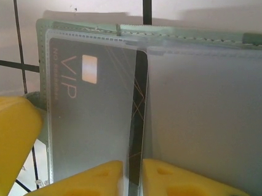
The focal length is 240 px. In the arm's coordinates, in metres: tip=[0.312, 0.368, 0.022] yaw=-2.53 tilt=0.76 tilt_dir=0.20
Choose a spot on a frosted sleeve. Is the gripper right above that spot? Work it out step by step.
Frosted sleeve: pixel (233, 128)
Where the gripper would land: (140, 167)
Offset right in the picture ≈ 0.033 m
Offset up in the picture ≈ 0.023 m
Picture right, in the arm's axes = (cos(yaw), sin(yaw)) = (cos(-2.53), sin(-2.53)) = (-0.819, -0.574)
Picture up, in the arm's axes = (-sin(yaw), cos(yaw)) = (0.574, -0.819)
Move = offset right × picture right + offset up × picture up = 0.033 × (-0.819, -0.574) + 0.023 × (0.574, -0.819) = (-0.014, -0.038) m
New position = tip + move = (0.312, 0.368) + (-0.014, -0.038) = (0.298, 0.330) m
Distance to move = √((-0.014)² + (-0.038)²) = 0.040 m
Lined up (within 0.02 m)? 0.040 ≥ 0.02, so no
